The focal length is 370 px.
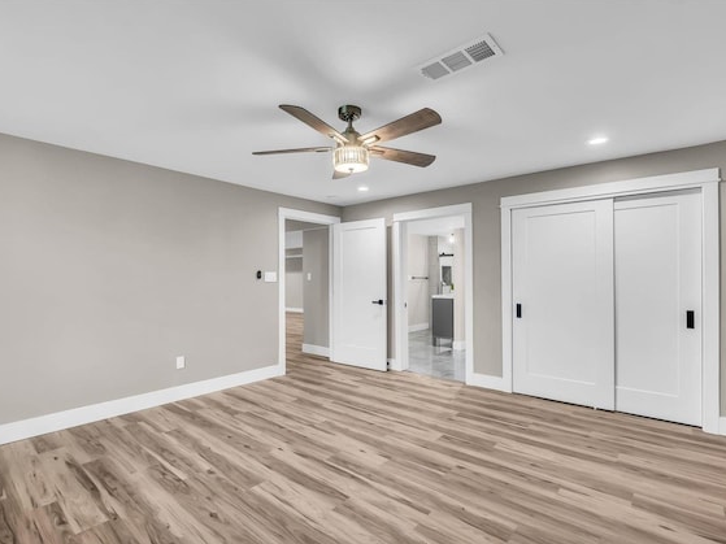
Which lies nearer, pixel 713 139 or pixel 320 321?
pixel 713 139

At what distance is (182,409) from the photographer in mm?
3877

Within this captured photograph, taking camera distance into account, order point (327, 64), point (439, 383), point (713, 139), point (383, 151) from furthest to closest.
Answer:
point (439, 383), point (713, 139), point (383, 151), point (327, 64)

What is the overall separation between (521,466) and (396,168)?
296cm

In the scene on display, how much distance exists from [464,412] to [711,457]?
6.16 ft

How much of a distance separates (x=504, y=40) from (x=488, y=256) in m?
2.91

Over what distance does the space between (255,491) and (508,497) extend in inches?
62.1

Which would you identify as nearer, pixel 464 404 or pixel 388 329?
pixel 464 404

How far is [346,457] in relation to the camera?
2.78 metres

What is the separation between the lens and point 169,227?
4143 mm

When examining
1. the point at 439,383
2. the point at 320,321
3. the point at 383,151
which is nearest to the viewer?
the point at 383,151

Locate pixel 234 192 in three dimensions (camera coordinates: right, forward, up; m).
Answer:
(-1.62, 4.74, 1.01)

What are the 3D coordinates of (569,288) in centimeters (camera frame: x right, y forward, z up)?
(223, 388, -18)

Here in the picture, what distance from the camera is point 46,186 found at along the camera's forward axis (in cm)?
335

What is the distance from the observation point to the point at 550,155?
11.6 feet

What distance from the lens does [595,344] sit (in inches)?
145

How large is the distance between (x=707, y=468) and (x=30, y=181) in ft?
18.9

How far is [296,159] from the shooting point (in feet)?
12.1

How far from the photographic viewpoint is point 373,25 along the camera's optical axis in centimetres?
174

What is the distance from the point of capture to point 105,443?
3.08m

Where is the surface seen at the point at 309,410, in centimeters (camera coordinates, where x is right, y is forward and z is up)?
(-54, 379, -142)

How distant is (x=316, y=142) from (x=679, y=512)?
11.7ft
